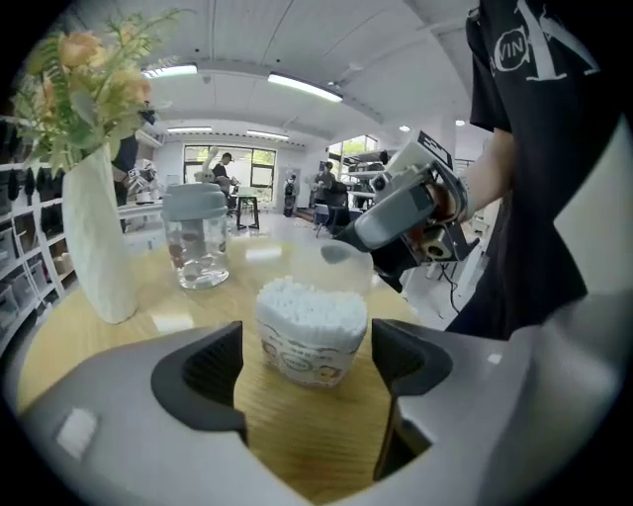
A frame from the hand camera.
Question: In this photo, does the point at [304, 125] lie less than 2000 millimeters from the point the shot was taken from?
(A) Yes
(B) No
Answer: B

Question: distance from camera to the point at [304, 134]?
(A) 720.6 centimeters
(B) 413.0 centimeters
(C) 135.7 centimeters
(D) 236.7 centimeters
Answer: B

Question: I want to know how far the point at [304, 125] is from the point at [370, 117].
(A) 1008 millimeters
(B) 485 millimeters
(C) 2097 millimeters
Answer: C

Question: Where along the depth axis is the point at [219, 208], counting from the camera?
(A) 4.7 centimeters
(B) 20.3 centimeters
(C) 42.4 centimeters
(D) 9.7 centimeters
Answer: B

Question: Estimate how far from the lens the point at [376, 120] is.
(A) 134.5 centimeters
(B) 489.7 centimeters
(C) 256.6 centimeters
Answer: C

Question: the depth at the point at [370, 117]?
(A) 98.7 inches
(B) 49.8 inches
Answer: A

